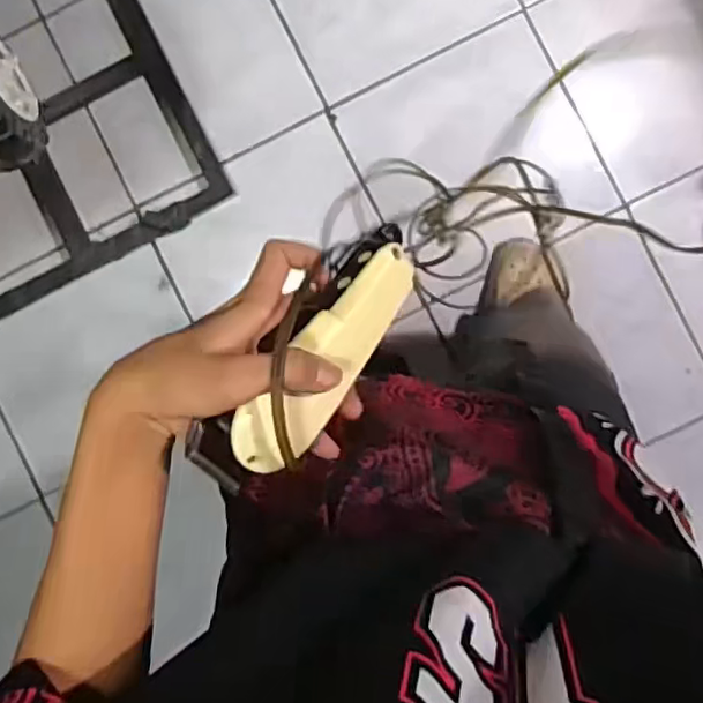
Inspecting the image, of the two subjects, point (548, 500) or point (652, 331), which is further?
point (652, 331)

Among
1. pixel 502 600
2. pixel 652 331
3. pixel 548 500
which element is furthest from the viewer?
pixel 652 331

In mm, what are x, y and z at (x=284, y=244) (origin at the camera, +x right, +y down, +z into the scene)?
(-39, -65, 406)

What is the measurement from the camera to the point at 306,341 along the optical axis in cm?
37.0

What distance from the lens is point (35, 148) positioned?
0.61 metres

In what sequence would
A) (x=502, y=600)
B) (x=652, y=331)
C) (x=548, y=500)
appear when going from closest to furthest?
(x=502, y=600) < (x=548, y=500) < (x=652, y=331)

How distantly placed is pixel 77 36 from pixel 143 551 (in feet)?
3.77

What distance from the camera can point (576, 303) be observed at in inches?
49.55

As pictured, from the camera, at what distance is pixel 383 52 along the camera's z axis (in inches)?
49.15

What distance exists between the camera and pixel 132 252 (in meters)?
1.28

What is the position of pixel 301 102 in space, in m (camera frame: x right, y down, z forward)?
(-0.092, -0.464, 1.250)

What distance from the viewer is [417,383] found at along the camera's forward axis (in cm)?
56.1

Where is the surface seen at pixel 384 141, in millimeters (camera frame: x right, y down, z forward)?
(61, -393, 1270)

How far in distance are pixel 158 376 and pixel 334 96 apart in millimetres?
1018

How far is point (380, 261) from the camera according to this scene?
15.37 inches

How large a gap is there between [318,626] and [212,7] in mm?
1146

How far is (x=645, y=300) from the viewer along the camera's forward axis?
3.881 ft

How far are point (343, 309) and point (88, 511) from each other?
0.17 m

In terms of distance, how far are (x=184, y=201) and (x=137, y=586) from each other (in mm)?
985

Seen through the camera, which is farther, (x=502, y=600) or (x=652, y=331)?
(x=652, y=331)

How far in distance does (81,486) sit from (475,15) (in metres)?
1.15

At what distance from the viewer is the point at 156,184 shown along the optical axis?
1.27m
